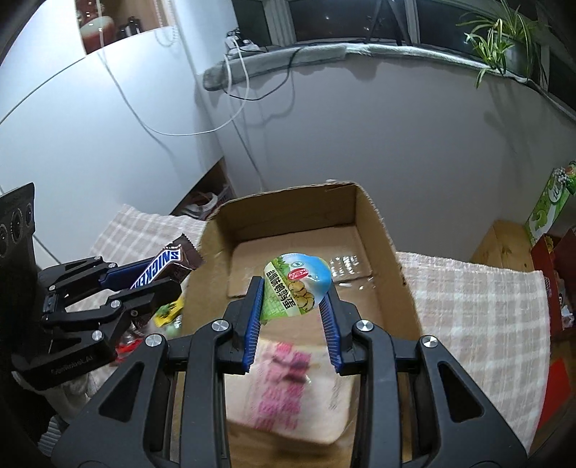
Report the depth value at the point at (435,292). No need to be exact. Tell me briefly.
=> Close to 19cm.
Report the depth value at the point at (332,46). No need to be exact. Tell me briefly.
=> Close to 37cm.
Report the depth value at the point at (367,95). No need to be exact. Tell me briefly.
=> Close to 43cm.
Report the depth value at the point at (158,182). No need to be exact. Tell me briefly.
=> Close to 52cm.
